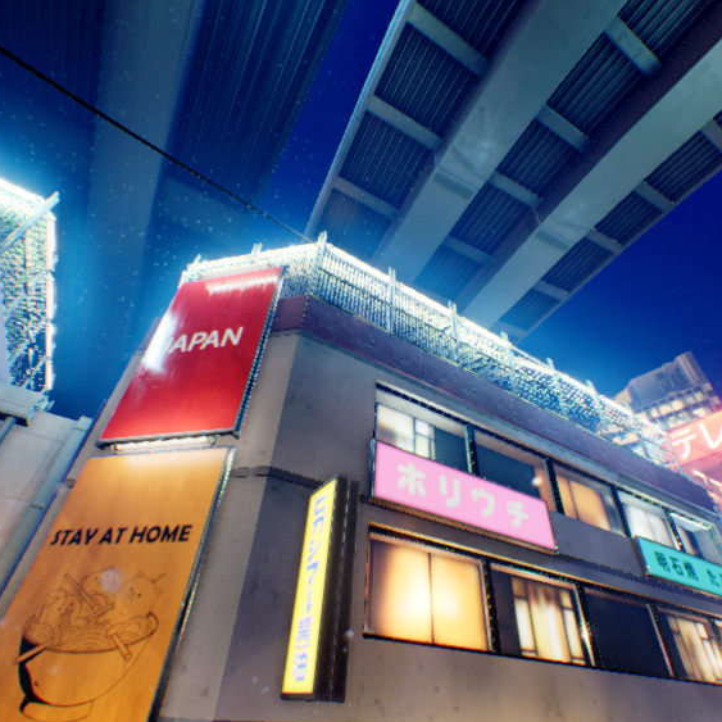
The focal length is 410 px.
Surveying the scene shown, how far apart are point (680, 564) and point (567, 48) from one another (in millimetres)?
16173

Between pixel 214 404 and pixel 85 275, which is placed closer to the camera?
pixel 214 404

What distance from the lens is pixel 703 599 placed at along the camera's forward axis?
10.5 m

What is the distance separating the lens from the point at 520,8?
14288 millimetres

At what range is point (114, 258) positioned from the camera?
899 inches

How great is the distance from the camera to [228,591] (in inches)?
203

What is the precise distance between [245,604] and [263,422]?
2.72m

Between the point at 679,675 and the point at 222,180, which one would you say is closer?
the point at 679,675

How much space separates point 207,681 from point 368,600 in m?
2.72

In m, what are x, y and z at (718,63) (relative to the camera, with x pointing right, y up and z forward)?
(11.82, 9.78, 13.60)

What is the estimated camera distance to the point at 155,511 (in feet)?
19.7

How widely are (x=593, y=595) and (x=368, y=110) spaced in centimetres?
1800

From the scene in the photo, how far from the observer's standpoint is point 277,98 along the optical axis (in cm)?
1818

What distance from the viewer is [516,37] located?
45.4ft

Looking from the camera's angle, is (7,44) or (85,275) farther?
(85,275)

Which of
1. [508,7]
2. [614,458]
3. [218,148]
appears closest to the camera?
[614,458]

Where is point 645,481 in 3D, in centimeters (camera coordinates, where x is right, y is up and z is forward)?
(889, -379, 1235)

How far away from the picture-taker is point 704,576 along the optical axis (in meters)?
11.0

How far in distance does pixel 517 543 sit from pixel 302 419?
505cm

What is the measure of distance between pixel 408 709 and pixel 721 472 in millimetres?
51453

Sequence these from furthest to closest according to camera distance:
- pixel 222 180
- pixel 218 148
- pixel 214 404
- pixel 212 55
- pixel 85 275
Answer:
pixel 85 275
pixel 222 180
pixel 218 148
pixel 212 55
pixel 214 404

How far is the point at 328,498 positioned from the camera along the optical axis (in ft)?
18.7

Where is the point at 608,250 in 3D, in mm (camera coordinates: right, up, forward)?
(12531, 5517, 20588)
